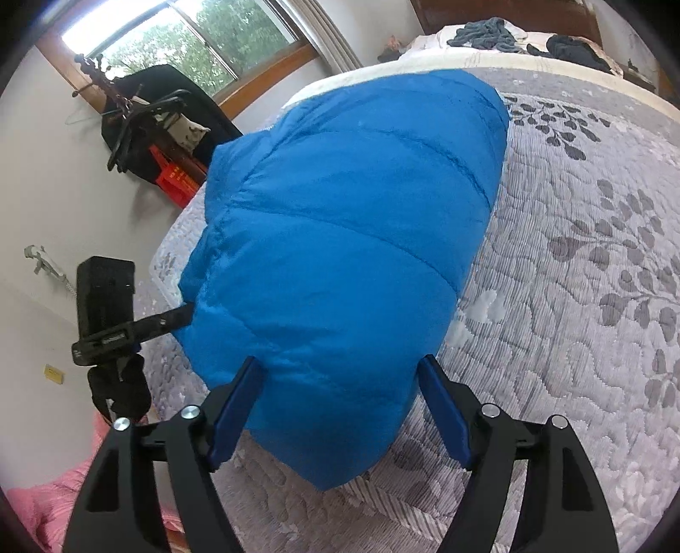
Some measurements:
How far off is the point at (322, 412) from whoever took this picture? about 11.0 centimeters
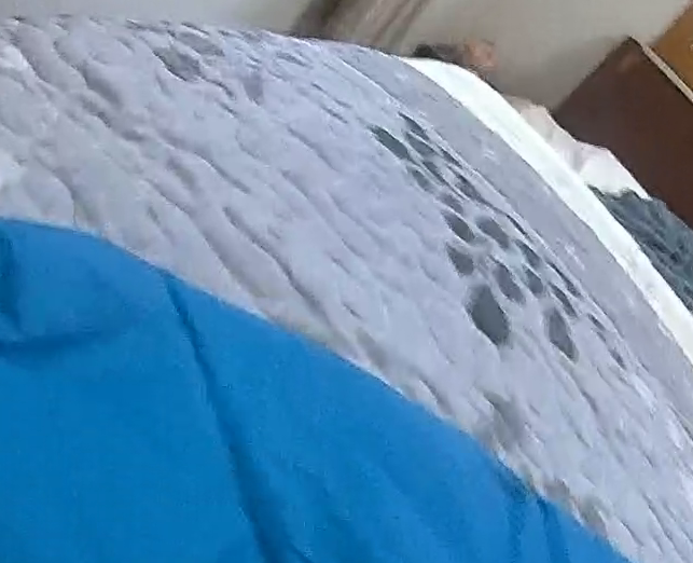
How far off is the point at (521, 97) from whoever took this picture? about 271.5 centimeters
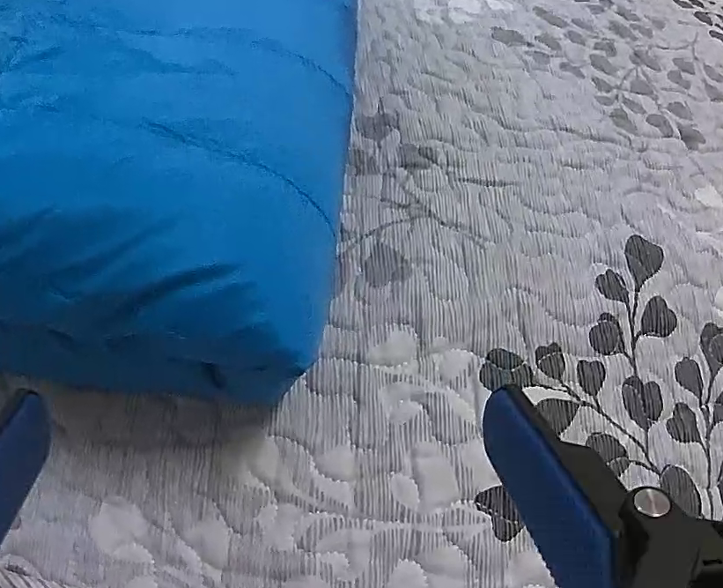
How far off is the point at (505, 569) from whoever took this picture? about 18.4 centimeters
